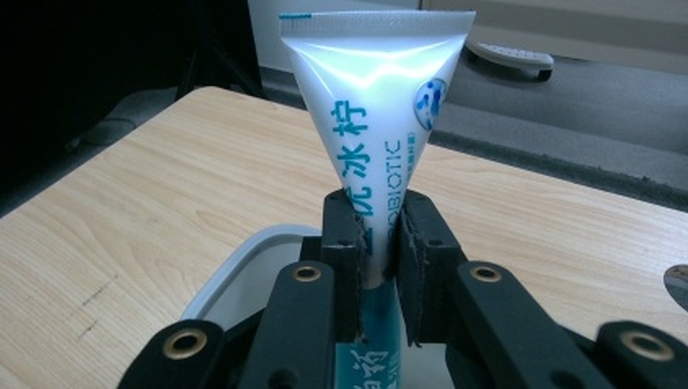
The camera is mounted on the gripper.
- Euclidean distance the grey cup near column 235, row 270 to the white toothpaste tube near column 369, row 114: 10.1 cm
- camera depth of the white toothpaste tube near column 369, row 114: 8.1 cm
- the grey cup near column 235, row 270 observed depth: 15.1 cm
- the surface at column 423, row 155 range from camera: 36.6 cm
